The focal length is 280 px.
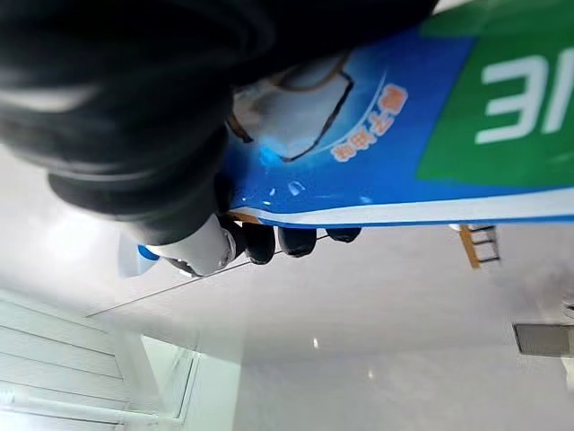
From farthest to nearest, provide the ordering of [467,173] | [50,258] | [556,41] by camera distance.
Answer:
[50,258], [467,173], [556,41]

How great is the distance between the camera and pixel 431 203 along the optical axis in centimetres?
9.1

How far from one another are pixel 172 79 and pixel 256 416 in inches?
65.02

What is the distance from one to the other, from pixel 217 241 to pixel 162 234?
0.02 metres

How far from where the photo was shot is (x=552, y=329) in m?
0.63

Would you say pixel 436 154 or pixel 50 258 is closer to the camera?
pixel 436 154

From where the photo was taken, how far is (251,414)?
142.1 cm

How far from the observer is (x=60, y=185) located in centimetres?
7.2

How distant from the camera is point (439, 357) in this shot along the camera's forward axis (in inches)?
43.30

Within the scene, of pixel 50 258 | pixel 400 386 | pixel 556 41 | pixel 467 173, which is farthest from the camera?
pixel 400 386

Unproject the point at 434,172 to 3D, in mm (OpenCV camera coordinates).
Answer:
(49, -17, 86)

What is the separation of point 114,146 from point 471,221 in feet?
0.32

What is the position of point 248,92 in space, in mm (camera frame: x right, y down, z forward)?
(-8, -43, 89)

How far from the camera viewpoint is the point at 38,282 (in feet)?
3.35

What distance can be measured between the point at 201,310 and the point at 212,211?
1037 mm

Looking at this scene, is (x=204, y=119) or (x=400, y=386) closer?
(x=204, y=119)

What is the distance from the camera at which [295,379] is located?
137.7 centimetres

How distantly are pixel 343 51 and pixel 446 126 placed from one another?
3.6 cm

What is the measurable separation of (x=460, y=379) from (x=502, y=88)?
1.29 meters

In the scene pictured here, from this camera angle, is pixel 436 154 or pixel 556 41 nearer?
pixel 556 41

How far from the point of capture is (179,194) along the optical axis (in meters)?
0.08

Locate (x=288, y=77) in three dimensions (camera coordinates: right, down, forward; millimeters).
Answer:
(4, -44, 83)

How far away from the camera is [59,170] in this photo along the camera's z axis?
0.212ft
